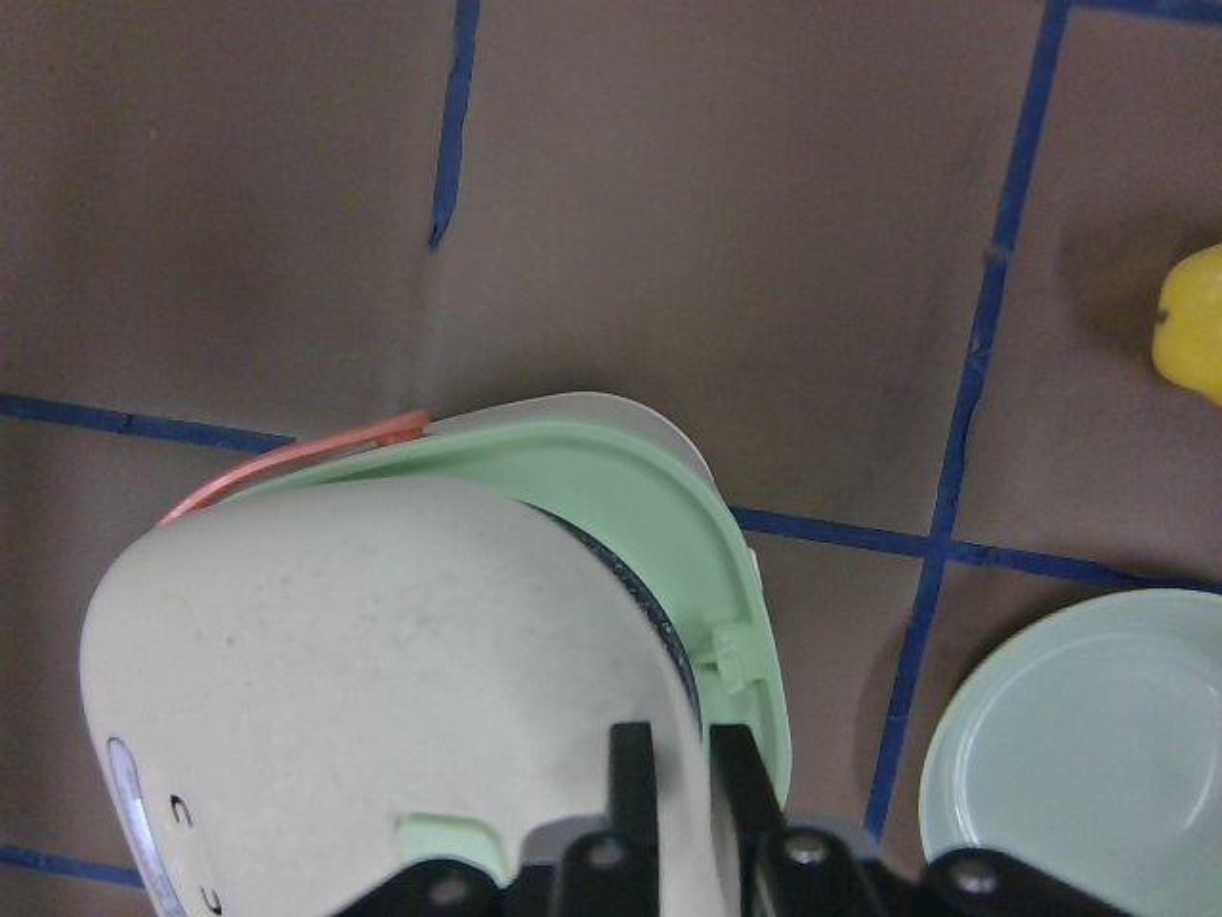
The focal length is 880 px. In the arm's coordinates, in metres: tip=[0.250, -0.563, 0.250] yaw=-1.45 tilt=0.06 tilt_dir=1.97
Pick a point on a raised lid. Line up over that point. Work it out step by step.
Raised lid: pixel (380, 652)
Where the gripper would land: (681, 742)
Error right in the picture: about -0.066 m
Error up in the picture: about 0.014 m
Picture right, in the arm's axes = (cos(yaw), sin(yaw)) = (cos(-1.45), sin(-1.45)) = (0.121, -0.993)
Picture up, in the arm's axes = (-sin(yaw), cos(yaw)) = (0.993, 0.121)
Move = error right * picture right + error up * picture up = -0.066 * (0.121, -0.993) + 0.014 * (0.993, 0.121) = (0.006, 0.067) m
Goal = tip + move = (0.250, -0.563) + (0.006, 0.067) = (0.256, -0.496) m
Length of the move = sqrt(0.006^2 + 0.067^2) = 0.067 m
Lined up before moving (within 0.02 m)? 0.067 >= 0.02, so no
